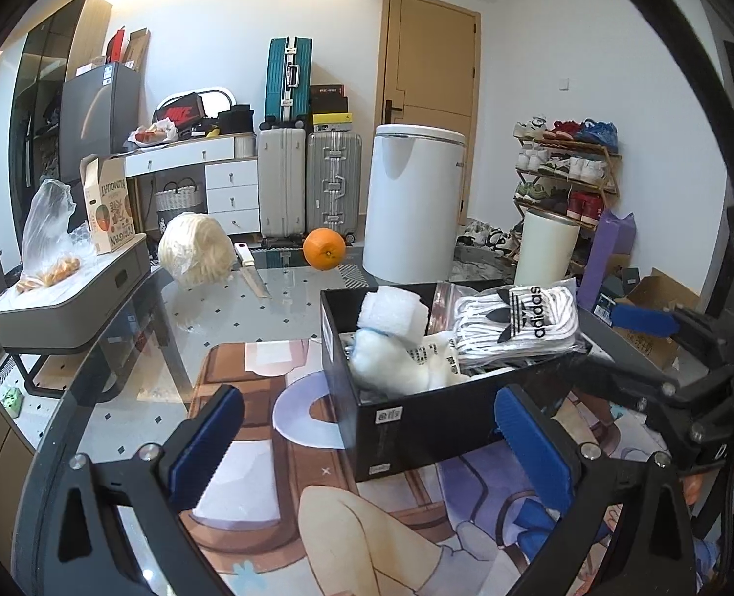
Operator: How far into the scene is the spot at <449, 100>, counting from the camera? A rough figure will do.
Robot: About 211 cm.
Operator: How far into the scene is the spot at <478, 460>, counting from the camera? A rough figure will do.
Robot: About 17 cm.
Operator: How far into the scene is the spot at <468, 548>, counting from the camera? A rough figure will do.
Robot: About 12 cm.
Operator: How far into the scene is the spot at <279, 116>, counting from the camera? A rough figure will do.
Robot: About 155 cm.
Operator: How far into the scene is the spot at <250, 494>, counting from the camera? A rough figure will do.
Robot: About 14 cm.
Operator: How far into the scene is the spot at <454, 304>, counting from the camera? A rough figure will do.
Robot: About 23 cm.
